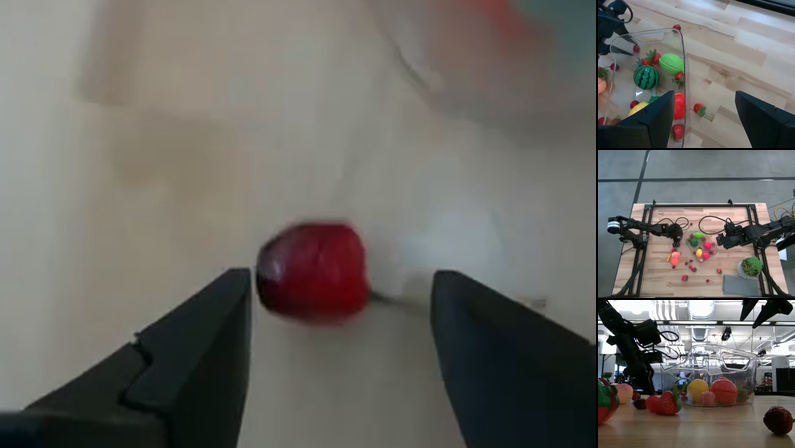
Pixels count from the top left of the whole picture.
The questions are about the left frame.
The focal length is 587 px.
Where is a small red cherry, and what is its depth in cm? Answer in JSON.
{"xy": [313, 268], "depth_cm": 10.1}
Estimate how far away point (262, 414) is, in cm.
11.8
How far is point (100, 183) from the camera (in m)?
0.13
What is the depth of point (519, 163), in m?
0.12
